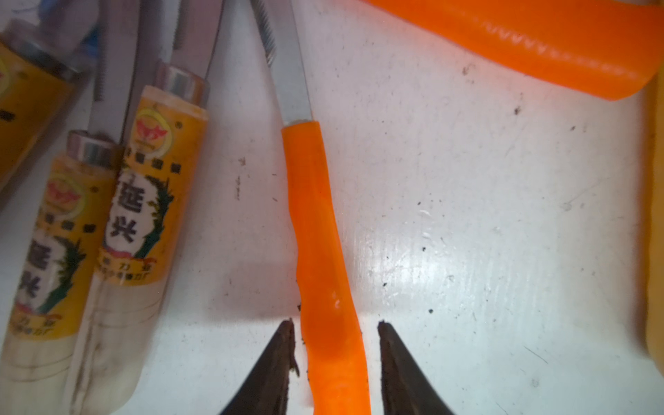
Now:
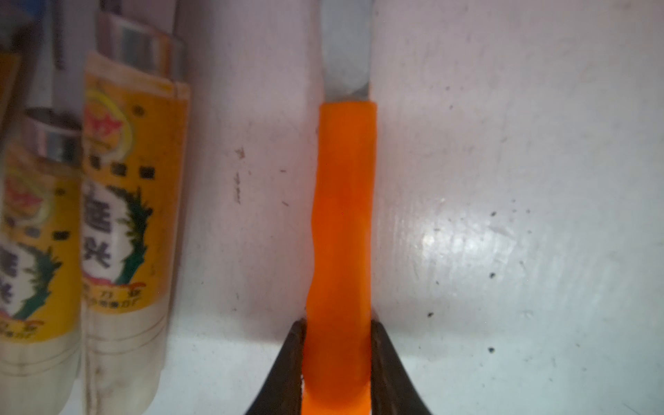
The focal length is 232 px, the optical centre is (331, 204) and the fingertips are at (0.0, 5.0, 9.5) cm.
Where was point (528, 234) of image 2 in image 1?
[443, 217]
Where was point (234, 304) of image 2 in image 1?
[226, 289]
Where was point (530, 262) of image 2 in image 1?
[447, 237]
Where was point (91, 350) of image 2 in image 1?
[96, 324]
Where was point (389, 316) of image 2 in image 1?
[355, 288]
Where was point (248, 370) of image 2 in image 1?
[234, 356]
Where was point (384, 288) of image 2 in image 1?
[350, 265]
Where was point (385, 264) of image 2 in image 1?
[349, 245]
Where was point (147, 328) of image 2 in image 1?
[148, 305]
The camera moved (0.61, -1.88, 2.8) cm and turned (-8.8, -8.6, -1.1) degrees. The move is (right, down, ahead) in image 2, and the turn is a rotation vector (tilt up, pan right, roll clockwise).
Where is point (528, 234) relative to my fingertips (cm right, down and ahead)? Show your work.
Same point in image 1: (443, 217)
Lens distortion: small
With the camera's turn undone = (443, 217) rotated by (8.8, 8.6, 1.1) degrees = (490, 183)
Disparity in y = 183 - 234 = -51 px
Pixels from centre = 183 - 204 = -21 px
Depth = (focal length * move down - pixels from centre * move ahead) / disparity = (232 * (-1.88) - (-21) * 2.8) / (-51) = (-436.16 - (-58.8)) / (-51) = -377.36 / (-51) = 7.4 cm
Right of the camera = (x - centre x) * depth / focal length = (528 - 331) * 7.4 / 232 = 6.3 cm
Down from the camera = (y - centre y) * depth / focal length = (234 - 204) * 7.4 / 232 = 1.0 cm
From the fingertips = (right, down, depth) - fingertips = (6.3, 1.0, 7.4) - (0.0, 5.0, 9.5) = (6.3, -4.0, -2.1) cm
Is that point where the fingertips would close? no
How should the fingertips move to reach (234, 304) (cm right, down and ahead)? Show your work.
Same point in image 1: (226, 289)
Lens distortion: small
With the camera's turn undone = (226, 289) rotated by (8.8, 8.6, 1.1) degrees = (268, 246)
Disparity in y = 246 - 304 = -58 px
Pixels from centre = 246 - 204 = 42 px
Depth = (focal length * move down - pixels from centre * move ahead) / disparity = (232 * (-1.88) - 42 * 2.8) / (-58) = (-436.16 - 117.6) / (-58) = -553.76 / (-58) = 9.5 cm
Right of the camera ≈ -4.0 cm
Down from the camera ≈ 3.9 cm
From the fingertips = (right, down, depth) - fingertips = (-4.0, 3.9, 9.5) - (0.0, 5.0, 9.5) = (-4.0, -1.1, 0.0) cm
Is that point where the fingertips would close? maybe
